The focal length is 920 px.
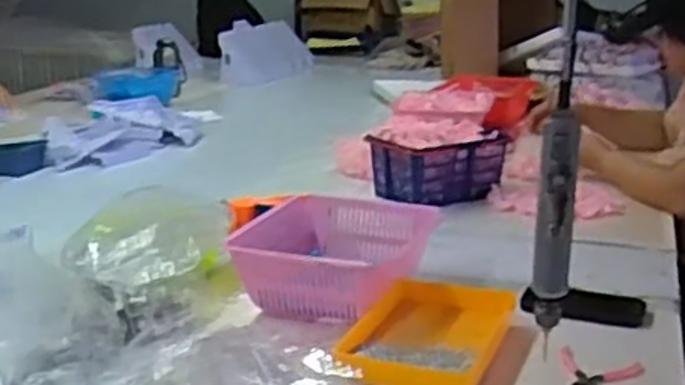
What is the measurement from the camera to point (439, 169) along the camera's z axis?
158.5cm

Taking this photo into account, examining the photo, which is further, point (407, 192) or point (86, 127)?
point (86, 127)

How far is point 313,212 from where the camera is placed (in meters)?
1.275

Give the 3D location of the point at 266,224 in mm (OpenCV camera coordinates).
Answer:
(-98, 41, 1195)

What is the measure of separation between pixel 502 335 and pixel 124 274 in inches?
16.63

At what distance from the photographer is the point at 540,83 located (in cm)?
254.7

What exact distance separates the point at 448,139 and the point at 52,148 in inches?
31.31

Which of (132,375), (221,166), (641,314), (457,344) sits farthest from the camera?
(221,166)

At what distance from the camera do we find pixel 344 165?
1820 millimetres

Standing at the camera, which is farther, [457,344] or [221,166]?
[221,166]

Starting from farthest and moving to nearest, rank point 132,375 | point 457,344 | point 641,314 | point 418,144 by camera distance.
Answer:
point 418,144, point 641,314, point 457,344, point 132,375

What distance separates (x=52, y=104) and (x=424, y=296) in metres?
1.490

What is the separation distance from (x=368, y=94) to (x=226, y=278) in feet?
4.827

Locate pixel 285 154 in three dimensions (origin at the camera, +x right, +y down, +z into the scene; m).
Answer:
(-0.121, -0.079, 1.957)

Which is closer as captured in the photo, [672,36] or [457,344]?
[457,344]

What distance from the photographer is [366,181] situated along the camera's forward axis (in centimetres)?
172.7

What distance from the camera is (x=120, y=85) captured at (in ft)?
7.589

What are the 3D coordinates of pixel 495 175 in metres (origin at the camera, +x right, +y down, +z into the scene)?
(0.264, -0.028, 1.604)

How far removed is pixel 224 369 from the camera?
91.0cm

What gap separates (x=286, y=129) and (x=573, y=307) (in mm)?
1163

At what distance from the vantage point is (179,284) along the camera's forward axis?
104.1cm

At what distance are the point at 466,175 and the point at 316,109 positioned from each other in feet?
2.745

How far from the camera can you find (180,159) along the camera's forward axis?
1.950 m
